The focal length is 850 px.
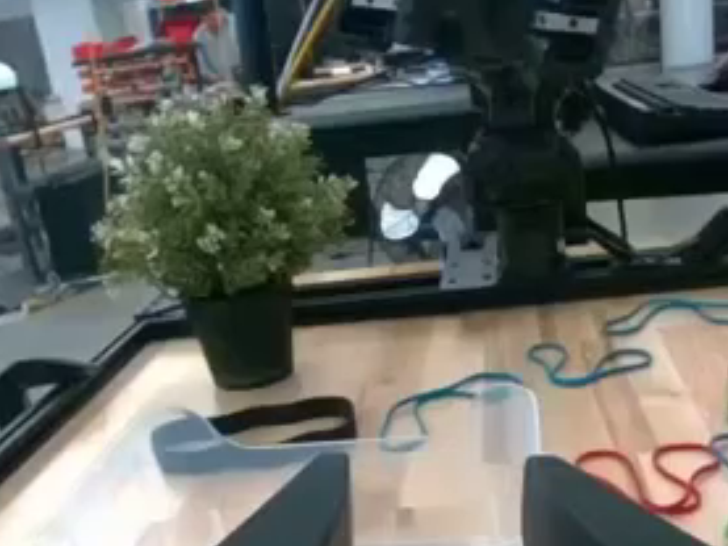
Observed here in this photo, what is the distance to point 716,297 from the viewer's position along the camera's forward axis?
0.495 metres

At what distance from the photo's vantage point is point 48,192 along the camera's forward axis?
3.350 meters

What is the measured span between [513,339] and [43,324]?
269.9 centimetres

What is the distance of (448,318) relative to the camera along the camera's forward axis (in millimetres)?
526

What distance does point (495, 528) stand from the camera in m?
0.334

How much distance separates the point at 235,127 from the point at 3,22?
3.634 m

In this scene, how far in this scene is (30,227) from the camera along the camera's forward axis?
3.473 metres

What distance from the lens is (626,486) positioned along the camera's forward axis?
34.4cm

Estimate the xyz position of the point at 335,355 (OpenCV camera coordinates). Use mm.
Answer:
(-17, 50, 506)

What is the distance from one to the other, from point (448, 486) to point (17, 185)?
3466mm

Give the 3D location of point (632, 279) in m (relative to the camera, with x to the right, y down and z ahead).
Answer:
(0.169, 0.005, 0.539)

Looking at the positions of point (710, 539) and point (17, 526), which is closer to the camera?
point (710, 539)

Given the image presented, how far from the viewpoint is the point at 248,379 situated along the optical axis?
491 mm

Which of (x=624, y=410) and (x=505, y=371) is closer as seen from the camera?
(x=624, y=410)

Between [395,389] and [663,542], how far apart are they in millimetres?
377

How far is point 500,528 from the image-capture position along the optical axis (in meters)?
0.334

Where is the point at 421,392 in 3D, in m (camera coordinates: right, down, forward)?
(0.030, 0.063, 0.447)

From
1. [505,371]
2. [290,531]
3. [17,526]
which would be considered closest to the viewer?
[290,531]

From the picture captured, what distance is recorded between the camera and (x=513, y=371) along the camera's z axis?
1.471 ft

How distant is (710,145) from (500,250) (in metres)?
0.489

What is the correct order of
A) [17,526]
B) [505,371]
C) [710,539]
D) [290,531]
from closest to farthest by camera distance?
[290,531] < [710,539] < [17,526] < [505,371]

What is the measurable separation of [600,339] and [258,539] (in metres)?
0.414
